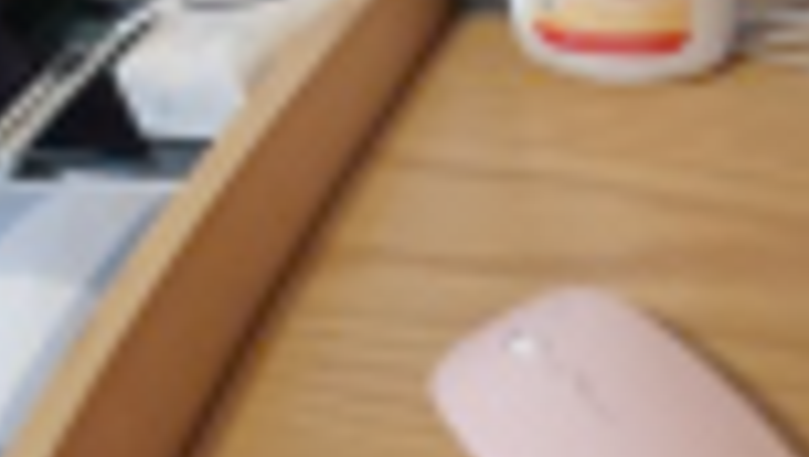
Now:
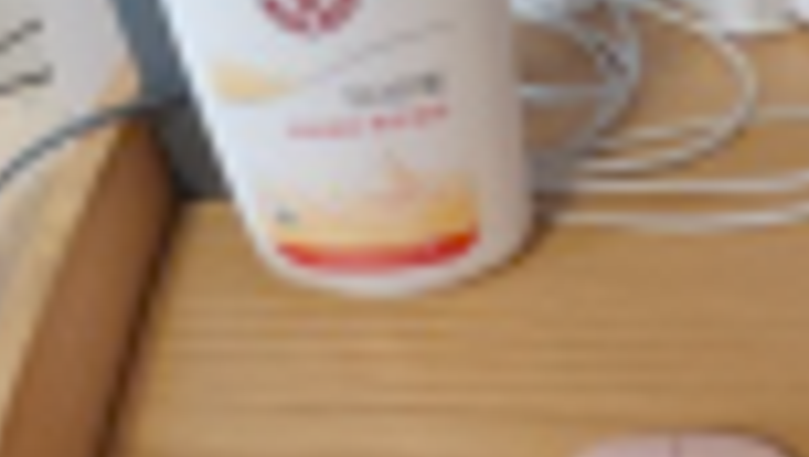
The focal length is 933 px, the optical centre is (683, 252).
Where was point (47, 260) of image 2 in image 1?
[355, 5]
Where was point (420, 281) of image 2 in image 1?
[637, 70]
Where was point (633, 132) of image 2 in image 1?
out of view
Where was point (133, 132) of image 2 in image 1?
out of view
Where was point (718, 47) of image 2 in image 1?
out of view
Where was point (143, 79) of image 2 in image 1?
out of view
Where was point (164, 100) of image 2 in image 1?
out of view
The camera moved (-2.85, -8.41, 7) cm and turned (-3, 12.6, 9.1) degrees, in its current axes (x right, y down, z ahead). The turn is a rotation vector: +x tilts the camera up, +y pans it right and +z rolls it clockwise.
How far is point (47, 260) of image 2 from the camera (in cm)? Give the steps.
In image 1: (355, 5)
Lens distortion: too large to triangulate
Depth ≈ 21.2 cm
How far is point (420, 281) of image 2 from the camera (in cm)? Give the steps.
In image 1: (637, 70)
Lens distortion: small
With the camera's turn undone = (637, 70) rotated by (3, -12.6, -9.1) degrees = (390, 37)
Shift in y = 37 − 281 = -244 px
Pixels from centre = 37 − 252 = -215 px
Depth = (focal length × move down − pixels from centre × move ahead) ÷ shift = (933 × (-8.41) − (-215) × 7) ÷ (-244) = (-7846.53 − (-1505)) ÷ (-244) = -6341.53 ÷ (-244) = 26.0 cm
